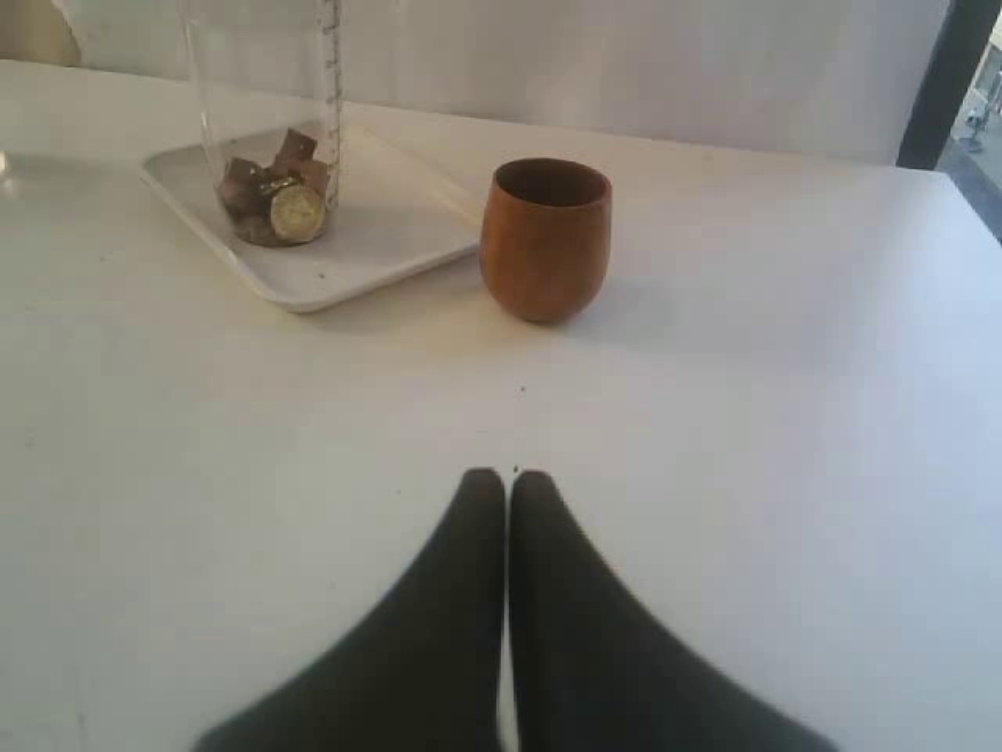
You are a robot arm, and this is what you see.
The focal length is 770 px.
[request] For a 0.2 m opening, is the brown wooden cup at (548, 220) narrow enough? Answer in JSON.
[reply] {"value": true}
